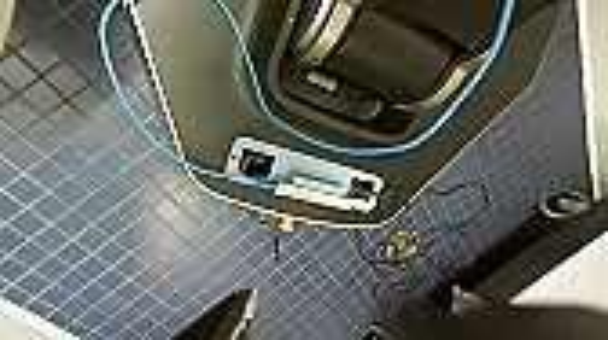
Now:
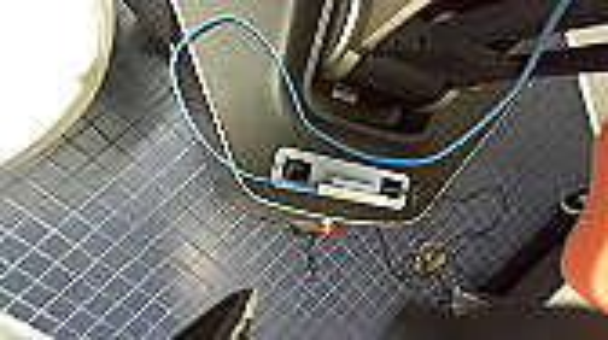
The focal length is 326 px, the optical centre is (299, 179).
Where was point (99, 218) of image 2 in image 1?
[52, 181]
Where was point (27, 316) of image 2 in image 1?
out of view
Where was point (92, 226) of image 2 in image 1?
[43, 188]
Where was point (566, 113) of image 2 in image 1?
[563, 115]
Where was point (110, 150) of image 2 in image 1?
[65, 108]
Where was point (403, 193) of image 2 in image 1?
[373, 197]
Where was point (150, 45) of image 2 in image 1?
out of view
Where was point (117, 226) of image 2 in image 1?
[73, 190]
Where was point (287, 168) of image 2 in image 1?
[244, 161]
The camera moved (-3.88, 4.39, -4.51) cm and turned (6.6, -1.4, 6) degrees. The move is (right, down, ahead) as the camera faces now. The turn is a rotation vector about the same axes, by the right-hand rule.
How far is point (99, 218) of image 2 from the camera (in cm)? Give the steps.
Same point in image 1: (52, 181)
Lens distortion: small
Without the rotation = (52, 181) rotated by (-6.6, 1.4, -6) degrees = (65, 244)
Parallax in x = 65 - 99 = -34 px
Pixels from centre = 65 - 299 = -234 px
Depth = (focal length × move right - pixels from centre × move ahead) / parallax = (326 × (-3.88) - (-234) × (-4.51)) / (-34) = (-1264.88 - 1055.34) / (-34) = -2320.22 / (-34) = 68.2 cm
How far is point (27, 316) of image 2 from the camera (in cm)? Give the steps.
Same point in image 1: out of view, so can't triangulate
Depth by eye ≈ 68.6 cm
